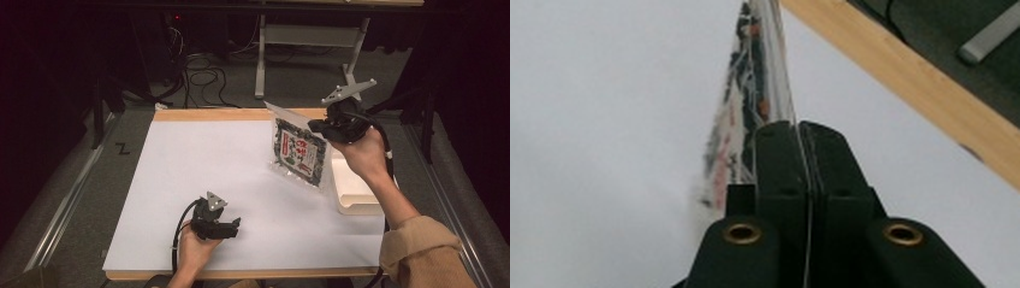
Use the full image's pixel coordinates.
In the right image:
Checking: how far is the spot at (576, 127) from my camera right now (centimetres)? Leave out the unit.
38.0

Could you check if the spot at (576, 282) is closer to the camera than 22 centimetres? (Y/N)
N.

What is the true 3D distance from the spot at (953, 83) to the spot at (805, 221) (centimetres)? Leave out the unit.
45.6

